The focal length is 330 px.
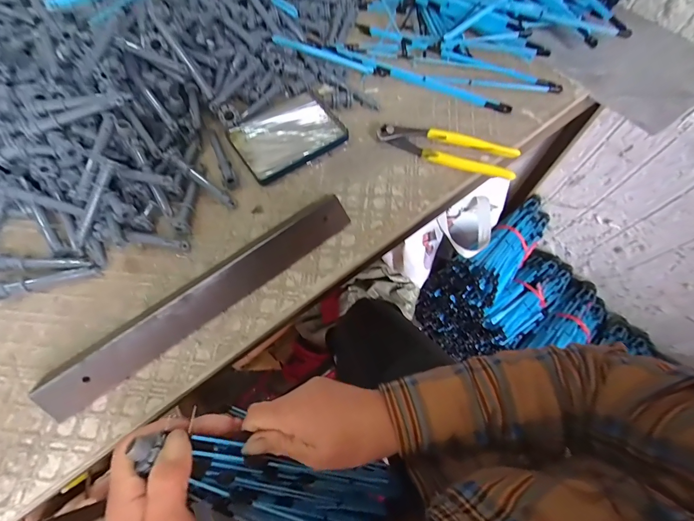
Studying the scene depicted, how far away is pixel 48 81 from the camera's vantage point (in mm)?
364

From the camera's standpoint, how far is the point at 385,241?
13.87 inches

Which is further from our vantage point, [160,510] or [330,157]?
[330,157]

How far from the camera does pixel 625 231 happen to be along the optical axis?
0.68m

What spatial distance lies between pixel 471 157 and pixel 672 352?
2.463 ft

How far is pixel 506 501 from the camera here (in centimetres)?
20.3

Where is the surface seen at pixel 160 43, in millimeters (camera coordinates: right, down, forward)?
(-218, -252, 382)

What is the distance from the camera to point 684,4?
46.2 centimetres

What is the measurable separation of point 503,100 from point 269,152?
1.021 feet

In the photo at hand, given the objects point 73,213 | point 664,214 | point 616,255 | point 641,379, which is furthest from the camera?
point 616,255

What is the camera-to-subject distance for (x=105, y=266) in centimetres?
34.3

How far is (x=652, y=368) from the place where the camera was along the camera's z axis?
23.9 cm

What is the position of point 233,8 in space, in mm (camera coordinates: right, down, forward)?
(-148, -328, 428)

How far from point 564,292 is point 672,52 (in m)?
0.51

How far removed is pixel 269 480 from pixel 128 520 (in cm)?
10.4

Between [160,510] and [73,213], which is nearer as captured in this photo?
[160,510]

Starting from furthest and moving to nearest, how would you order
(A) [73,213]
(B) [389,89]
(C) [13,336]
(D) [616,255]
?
1. (D) [616,255]
2. (B) [389,89]
3. (A) [73,213]
4. (C) [13,336]

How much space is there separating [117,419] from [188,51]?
41.2 centimetres

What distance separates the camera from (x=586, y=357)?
27.1 cm

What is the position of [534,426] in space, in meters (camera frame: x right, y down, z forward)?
(0.148, 0.131, 0.259)

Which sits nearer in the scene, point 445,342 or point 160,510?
point 160,510

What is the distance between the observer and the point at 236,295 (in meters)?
0.33

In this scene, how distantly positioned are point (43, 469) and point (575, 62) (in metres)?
0.76
